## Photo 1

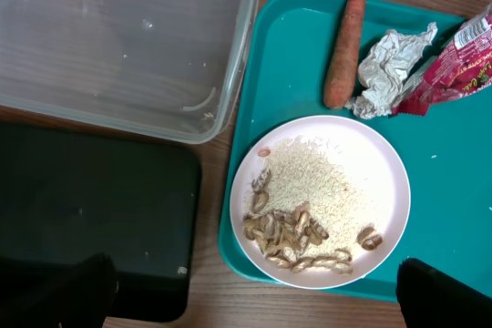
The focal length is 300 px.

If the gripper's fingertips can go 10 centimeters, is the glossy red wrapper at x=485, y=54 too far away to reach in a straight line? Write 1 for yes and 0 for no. 1
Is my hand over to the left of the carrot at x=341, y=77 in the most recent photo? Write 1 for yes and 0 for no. 1
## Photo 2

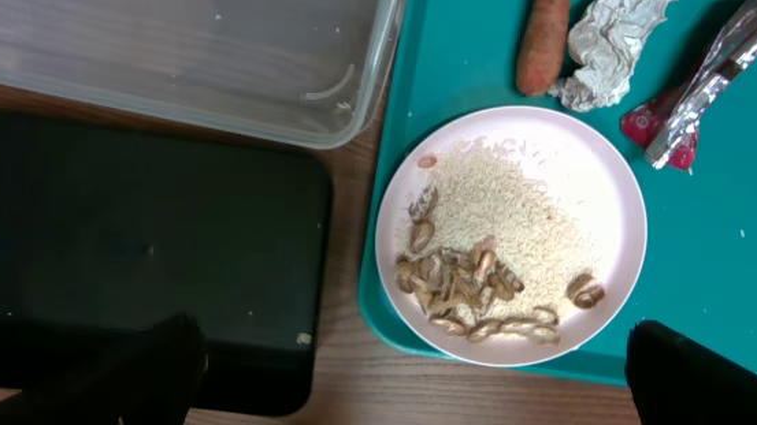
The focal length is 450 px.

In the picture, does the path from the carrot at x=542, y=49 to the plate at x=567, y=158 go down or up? down
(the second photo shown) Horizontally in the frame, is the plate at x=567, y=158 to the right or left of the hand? right
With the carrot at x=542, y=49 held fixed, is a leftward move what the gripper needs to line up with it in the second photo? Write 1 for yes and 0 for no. 0
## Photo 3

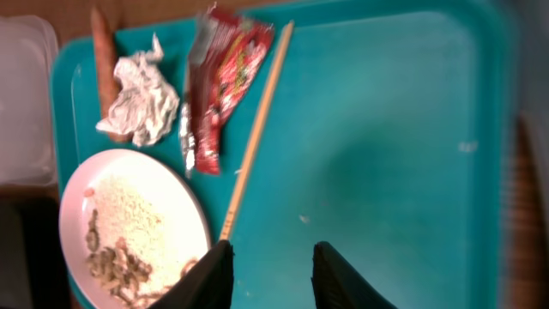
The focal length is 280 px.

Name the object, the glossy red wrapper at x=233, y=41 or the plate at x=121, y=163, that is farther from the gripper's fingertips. plate
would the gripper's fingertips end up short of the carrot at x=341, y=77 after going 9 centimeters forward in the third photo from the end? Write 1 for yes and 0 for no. 1
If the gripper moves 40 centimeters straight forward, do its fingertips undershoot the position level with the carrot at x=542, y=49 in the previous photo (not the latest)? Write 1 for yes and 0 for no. 0
